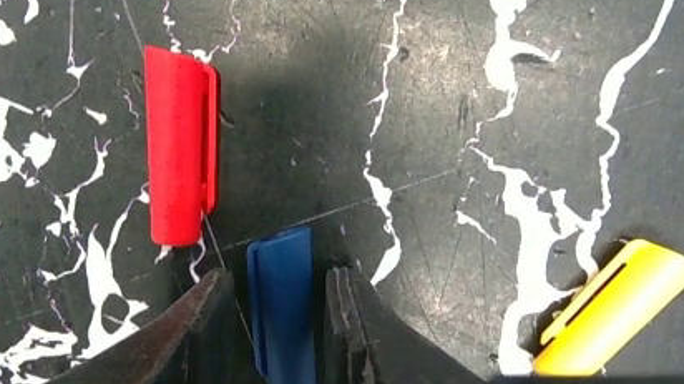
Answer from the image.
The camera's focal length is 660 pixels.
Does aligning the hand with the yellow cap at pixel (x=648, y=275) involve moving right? Yes.
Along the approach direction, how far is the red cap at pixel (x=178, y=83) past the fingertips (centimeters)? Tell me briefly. Approximately 2.2 cm.
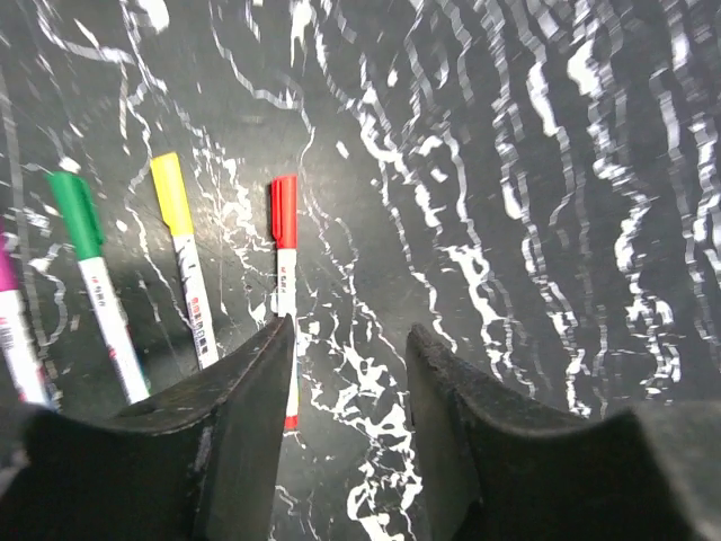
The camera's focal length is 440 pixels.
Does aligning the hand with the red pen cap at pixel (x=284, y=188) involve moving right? No.
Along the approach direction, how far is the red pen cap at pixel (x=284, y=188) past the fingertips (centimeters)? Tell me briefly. Approximately 10.6 cm.
